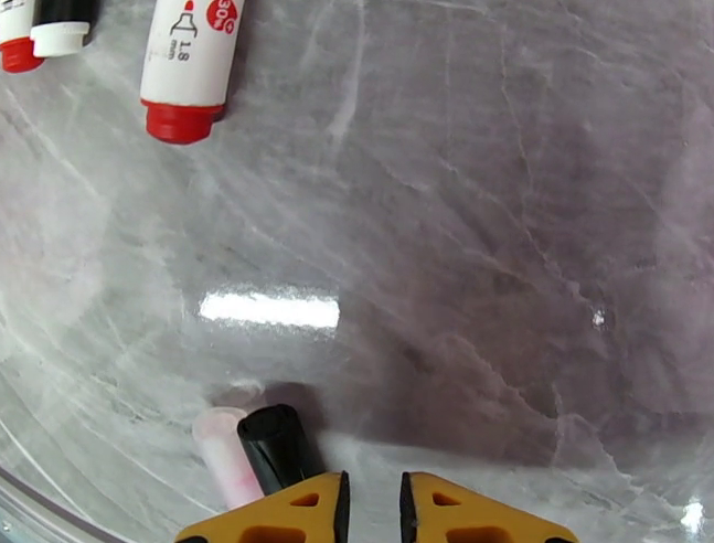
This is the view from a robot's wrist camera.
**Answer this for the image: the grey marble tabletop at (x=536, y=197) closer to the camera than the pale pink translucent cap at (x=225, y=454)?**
yes

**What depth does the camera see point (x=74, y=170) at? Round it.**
10 cm

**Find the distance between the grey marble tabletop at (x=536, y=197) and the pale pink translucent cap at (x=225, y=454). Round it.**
9 cm

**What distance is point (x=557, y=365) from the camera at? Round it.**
9 cm

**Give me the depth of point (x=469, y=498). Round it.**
8 cm

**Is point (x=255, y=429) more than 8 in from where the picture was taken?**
no

